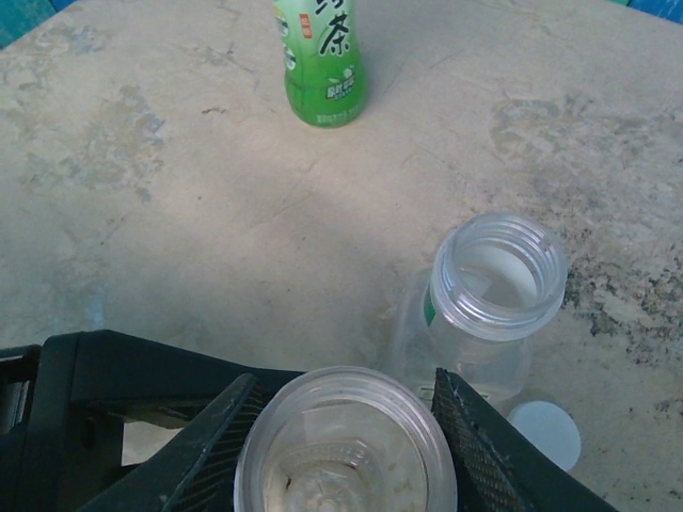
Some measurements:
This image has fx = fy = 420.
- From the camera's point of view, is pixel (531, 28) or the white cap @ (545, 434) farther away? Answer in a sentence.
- Measured from the camera, the farther of the white cap @ (545, 434) and pixel (531, 28) is pixel (531, 28).
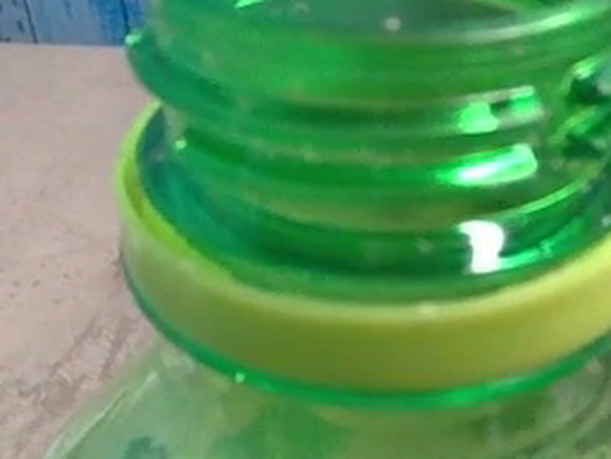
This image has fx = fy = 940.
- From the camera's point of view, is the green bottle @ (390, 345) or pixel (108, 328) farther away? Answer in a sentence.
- Measured from the camera, the farther of pixel (108, 328) and the green bottle @ (390, 345) is pixel (108, 328).
